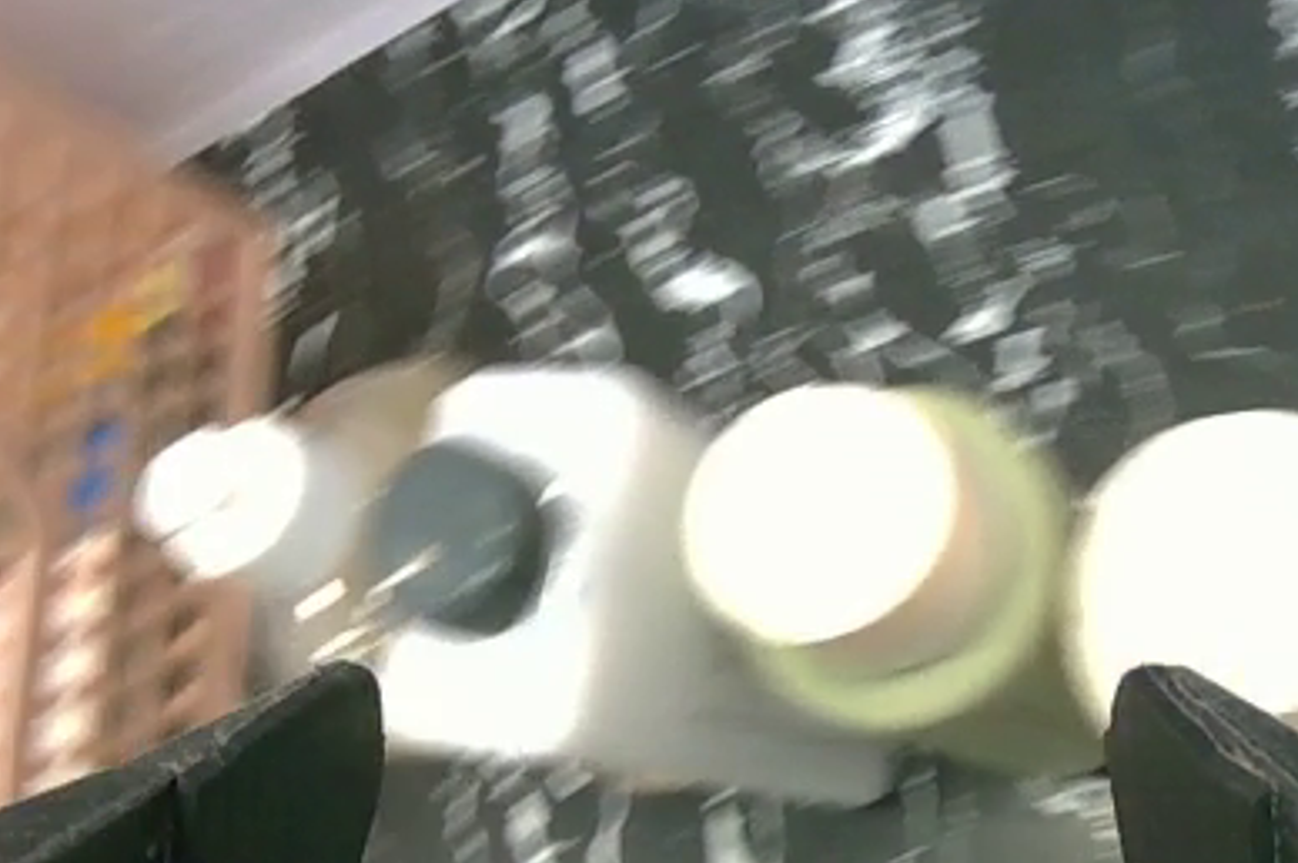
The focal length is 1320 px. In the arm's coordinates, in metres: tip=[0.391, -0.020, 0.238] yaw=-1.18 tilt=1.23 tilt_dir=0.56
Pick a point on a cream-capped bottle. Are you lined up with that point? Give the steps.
Cream-capped bottle: pixel (1289, 556)
Where the gripper would land if lowered straight down: (1144, 833)
Gap right in the picture: about 0.055 m
Gap up in the picture: about 0.026 m
Picture right, in the arm's axes = (cos(yaw), sin(yaw)) = (cos(-1.18), sin(-1.18)) = (0.381, -0.925)
Picture up, in the arm's axes = (-sin(yaw), cos(yaw)) = (0.925, 0.381)
Move = gap right * picture right + gap up * picture up = 0.055 * (0.381, -0.925) + 0.026 * (0.925, 0.381) = (0.045, -0.041) m
New position = tip + move = (0.391, -0.020) + (0.045, -0.041) = (0.436, -0.061) m
Distance to move = sqrt(0.045^2 + (-0.041)^2) = 0.061 m
Lined up (within 0.02 m)? 0.061 >= 0.02, so no
